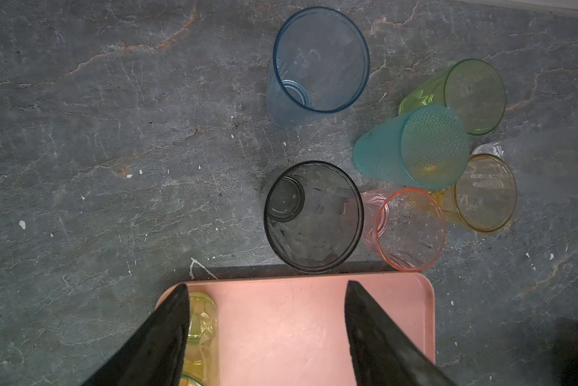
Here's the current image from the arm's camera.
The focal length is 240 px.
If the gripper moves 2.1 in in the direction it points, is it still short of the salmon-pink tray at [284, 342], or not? yes
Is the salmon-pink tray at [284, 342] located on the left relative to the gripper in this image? no
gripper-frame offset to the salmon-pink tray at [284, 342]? right: 0.9 in / down: 10.1 in / forward: 4.8 in
